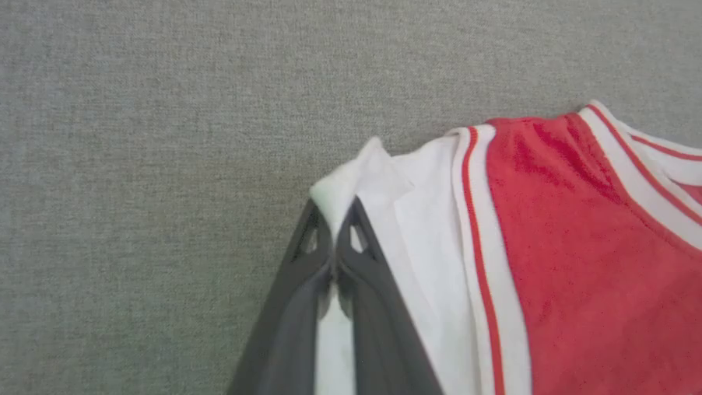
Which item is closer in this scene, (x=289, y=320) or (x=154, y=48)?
(x=289, y=320)

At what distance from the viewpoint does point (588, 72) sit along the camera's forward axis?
20.1 centimetres

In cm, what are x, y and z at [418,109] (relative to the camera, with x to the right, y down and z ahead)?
(3.0, -4.0, 17.0)

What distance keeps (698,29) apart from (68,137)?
0.347 meters

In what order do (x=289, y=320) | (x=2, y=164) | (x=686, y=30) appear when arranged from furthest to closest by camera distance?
(x=686, y=30) → (x=2, y=164) → (x=289, y=320)

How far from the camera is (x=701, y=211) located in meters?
0.194

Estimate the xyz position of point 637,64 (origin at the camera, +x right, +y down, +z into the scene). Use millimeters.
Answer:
(158, -74, 213)

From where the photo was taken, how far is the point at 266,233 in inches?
5.76

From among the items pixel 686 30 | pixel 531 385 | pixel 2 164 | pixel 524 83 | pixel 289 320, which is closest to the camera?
pixel 289 320

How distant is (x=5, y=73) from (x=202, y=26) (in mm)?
77

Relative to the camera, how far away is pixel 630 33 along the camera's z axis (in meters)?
0.216

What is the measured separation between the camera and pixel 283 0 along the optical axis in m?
0.161

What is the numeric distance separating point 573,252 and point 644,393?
6.3cm

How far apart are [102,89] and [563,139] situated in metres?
0.201

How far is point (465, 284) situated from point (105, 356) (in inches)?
5.45

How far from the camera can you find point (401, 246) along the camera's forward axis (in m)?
0.151

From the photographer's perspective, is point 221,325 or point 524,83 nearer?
point 221,325

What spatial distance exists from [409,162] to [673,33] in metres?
0.195

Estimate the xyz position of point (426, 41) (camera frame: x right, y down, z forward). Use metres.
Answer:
(0.035, -0.074, 0.177)

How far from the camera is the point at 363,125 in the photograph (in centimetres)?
16.2

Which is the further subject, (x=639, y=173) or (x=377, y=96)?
(x=639, y=173)

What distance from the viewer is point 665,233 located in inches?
7.38

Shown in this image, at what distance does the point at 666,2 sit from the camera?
9.08 inches
